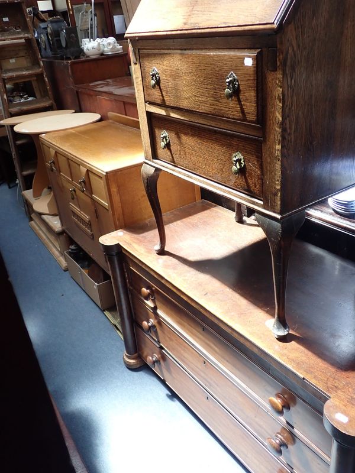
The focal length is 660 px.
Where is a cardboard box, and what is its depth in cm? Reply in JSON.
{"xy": [91, 285], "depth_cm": 312.6}
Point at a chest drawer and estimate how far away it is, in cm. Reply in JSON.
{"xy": [225, 358], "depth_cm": 207.3}
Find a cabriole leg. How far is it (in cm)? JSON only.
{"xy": [280, 260], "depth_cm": 180.9}
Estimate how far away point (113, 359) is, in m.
2.811
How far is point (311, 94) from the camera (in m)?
1.685
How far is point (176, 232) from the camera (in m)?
2.475
